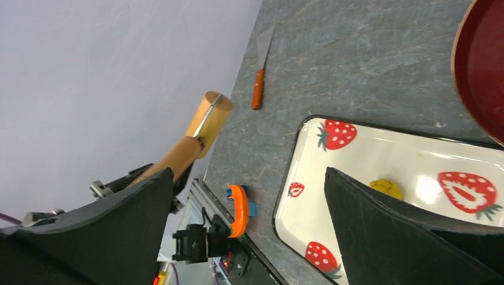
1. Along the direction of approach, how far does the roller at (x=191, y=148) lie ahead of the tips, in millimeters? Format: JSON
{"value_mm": 103}
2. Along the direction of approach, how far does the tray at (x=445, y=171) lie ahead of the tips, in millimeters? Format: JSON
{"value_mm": 100}
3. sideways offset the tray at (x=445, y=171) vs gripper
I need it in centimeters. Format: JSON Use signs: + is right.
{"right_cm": 25.4}
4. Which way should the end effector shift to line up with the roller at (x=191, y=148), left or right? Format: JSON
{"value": "left"}
